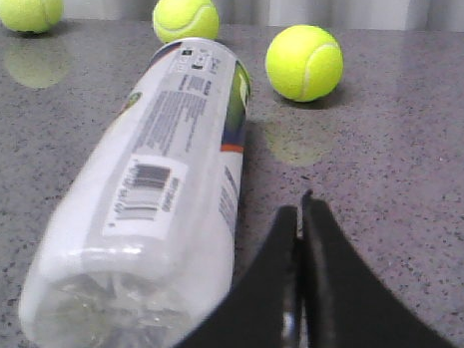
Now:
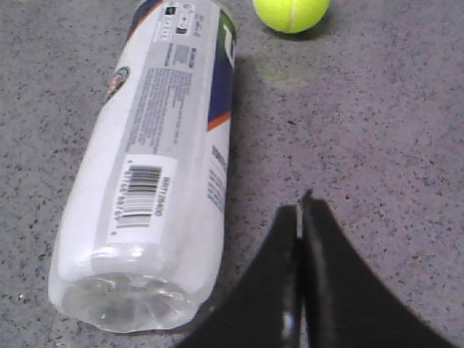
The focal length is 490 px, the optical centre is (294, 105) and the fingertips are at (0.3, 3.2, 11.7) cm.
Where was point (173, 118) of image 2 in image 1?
[185, 131]
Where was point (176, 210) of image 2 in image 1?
[185, 211]
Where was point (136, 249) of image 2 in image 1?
[136, 245]
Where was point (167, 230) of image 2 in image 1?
[174, 228]
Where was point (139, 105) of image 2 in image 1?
[149, 117]
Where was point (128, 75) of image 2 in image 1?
[139, 97]
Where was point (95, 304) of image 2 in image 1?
[71, 336]
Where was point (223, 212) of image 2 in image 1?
[233, 238]
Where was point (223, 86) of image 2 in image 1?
[237, 124]
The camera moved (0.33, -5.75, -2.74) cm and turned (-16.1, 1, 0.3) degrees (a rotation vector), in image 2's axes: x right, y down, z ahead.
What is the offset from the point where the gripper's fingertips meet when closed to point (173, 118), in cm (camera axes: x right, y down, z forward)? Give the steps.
Match in image 1: (185, 131)
Lens distortion: small
Corrected for the turn = (185, 131) rotated by (16.1, -1, -0.3) degrees = (173, -8)
Disparity in y = -8 - 118 = -126 px
Pixels from centre = -8 - 105 = -113 px
Depth = (focal length · move down - pixels from centre · move ahead) / disparity = (490 · (-5.75) - (-113) · (-2.74)) / (-126) = (-2817.5 - 309.62) / (-126) = -3127.12 / (-126) = 24.8 cm
Right of the camera = (x - centre x) · depth / focal length = (173 - 294) · 24.8 / 490 = -6.1 cm
Down from the camera = (y - centre y) · depth / focal length = (118 - 105) · 24.8 / 490 = 0.7 cm
Offset = (right, down, depth) - fingertips = (-6.1, 0.7, 24.8) - (0.3, 3.2, 11.7) = (-6.4, -2.5, 13.1) cm
Would closing now pinch that exact spot? no
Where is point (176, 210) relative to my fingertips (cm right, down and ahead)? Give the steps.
Match in image 1: (185, 211)
Lens distortion: small
Corrected for the turn = (185, 211) rotated by (16.1, -1, -0.3) degrees = (178, 72)
Disparity in y = 72 - 210 = -138 px
Pixels from centre = 72 - 105 = -33 px
Depth = (focal length · move down - pixels from centre · move ahead) / disparity = (490 · (-5.75) - (-33) · (-2.74)) / (-138) = (-2817.5 - 90.42) / (-138) = -2907.92 / (-138) = 21.1 cm
Right of the camera = (x - centre x) · depth / focal length = (176 - 294) · 21.1 / 490 = -5.1 cm
Down from the camera = (y - centre y) · depth / focal length = (210 - 105) · 21.1 / 490 = 4.5 cm
Offset = (right, down, depth) - fingertips = (-5.1, 4.5, 21.1) - (0.3, 3.2, 11.7) = (-5.4, 1.3, 9.4) cm
Would closing now pinch that exact spot? no
